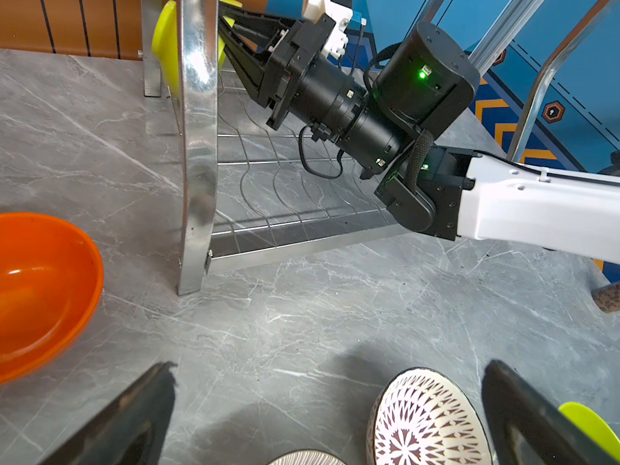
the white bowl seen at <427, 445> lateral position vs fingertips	right by 3.5 inches
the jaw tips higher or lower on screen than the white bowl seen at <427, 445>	higher
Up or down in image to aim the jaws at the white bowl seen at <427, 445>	down
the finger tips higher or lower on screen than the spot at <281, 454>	higher
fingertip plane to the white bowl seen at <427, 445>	4.1 inches
